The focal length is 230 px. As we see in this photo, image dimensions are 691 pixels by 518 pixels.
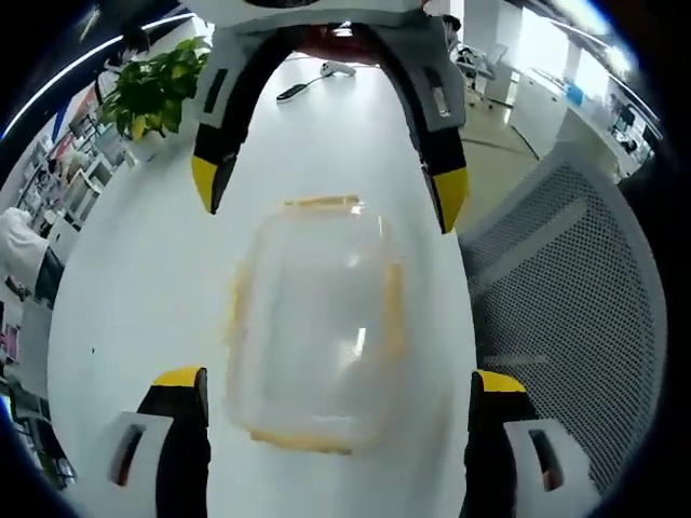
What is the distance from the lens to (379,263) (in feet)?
0.755

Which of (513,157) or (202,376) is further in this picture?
(513,157)

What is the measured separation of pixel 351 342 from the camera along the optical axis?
198 millimetres

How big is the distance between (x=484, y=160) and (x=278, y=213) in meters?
2.048

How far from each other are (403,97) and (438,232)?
18.2 cm

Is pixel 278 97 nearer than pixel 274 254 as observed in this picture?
No

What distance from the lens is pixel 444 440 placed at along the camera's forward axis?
0.145m

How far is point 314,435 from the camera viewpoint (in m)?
0.161

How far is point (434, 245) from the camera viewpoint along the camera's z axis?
233mm

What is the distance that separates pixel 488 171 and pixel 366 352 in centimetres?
198.8

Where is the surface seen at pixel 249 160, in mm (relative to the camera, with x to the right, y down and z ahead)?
(-163, -189, 348)

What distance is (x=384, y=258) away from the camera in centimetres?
23.2

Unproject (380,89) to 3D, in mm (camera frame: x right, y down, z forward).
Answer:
(100, -467, 459)

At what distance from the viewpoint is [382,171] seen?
0.294 meters

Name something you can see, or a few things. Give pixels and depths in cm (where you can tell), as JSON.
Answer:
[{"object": "container", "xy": [313, 324], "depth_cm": 20.9}, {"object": "mesh chair", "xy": [563, 291]}, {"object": "worktop", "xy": [140, 269]}]

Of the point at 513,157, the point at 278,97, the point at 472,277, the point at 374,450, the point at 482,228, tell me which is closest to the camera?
the point at 374,450

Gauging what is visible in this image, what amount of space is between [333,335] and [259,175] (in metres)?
0.267

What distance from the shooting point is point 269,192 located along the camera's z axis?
0.299m
